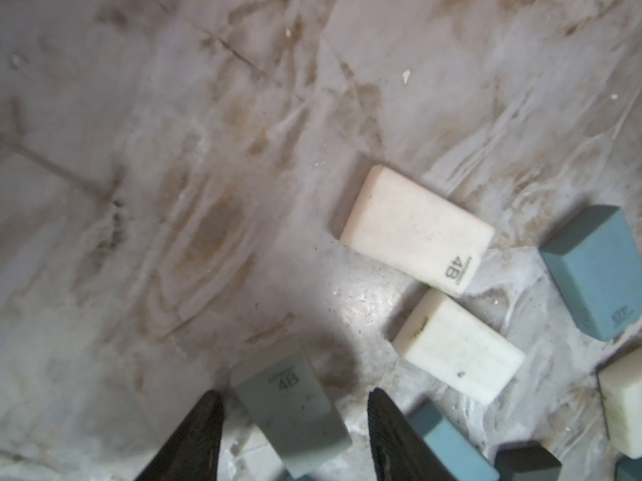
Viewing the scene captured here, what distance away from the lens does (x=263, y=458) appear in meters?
0.101

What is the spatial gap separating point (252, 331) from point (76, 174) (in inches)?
2.59

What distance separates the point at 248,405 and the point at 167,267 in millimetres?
48

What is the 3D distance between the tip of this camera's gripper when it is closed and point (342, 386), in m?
0.018

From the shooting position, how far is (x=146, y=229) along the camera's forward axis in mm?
74

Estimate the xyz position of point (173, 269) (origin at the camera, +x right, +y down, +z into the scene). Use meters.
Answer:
(-0.045, 0.008, 0.078)

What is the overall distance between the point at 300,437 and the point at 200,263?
0.214 ft

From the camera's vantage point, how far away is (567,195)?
10.5 cm

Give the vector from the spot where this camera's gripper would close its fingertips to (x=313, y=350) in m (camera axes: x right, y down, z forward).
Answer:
(0.006, -0.017, 0.002)

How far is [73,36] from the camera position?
2.45 inches

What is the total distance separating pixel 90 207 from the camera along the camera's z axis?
70 mm

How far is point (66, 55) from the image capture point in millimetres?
62

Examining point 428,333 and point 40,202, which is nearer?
point 40,202

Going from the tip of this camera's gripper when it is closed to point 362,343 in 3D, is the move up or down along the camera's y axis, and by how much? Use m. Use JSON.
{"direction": "up", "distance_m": 0.018}

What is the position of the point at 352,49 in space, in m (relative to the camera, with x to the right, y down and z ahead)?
(0.008, -0.050, 0.078)

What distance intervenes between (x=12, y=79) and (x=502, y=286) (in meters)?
0.159

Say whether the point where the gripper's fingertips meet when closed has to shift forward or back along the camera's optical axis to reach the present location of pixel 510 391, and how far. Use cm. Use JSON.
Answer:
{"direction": "forward", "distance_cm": 2.7}

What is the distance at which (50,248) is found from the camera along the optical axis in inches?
2.74

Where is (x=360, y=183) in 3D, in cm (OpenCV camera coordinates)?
(1.2, -1.6, 8.6)

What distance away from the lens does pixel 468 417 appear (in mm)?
118

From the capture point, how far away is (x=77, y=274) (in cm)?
7.2

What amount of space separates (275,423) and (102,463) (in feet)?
0.209

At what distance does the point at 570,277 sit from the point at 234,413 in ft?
0.415

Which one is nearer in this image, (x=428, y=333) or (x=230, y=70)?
(x=230, y=70)
